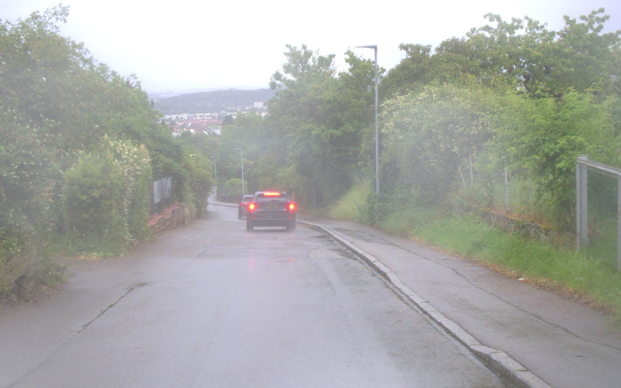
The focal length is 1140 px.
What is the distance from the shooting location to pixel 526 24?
3848cm

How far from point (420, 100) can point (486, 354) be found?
23.1 m

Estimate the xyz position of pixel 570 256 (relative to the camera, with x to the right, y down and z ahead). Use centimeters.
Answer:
(368, 88, 1609)

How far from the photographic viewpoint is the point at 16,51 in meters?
15.5

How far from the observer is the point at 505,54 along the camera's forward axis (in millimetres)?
37822

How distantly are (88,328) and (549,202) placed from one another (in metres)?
8.16

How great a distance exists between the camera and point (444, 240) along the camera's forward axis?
24553 millimetres

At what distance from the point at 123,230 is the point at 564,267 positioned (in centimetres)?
1136

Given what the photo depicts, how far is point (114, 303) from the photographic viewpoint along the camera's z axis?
1479 centimetres

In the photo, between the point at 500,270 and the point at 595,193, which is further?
the point at 500,270

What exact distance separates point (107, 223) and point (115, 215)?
0.24 metres

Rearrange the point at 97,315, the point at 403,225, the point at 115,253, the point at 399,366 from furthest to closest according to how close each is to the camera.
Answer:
1. the point at 403,225
2. the point at 115,253
3. the point at 97,315
4. the point at 399,366

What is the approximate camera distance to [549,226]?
19229mm

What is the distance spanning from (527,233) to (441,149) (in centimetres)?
897

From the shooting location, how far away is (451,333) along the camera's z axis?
39.1 feet

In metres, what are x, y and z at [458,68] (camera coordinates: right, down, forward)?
(4.75, -3.98, 36.37)

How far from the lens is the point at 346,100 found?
55.8m

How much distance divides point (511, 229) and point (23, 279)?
10578mm

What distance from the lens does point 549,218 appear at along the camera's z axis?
1919cm

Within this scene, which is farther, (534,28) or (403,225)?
(534,28)

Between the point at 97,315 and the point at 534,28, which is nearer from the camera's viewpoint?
the point at 97,315

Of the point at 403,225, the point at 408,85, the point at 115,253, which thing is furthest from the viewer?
the point at 408,85

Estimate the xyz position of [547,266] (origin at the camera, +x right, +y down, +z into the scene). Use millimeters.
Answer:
(3382, 1035, 16239)
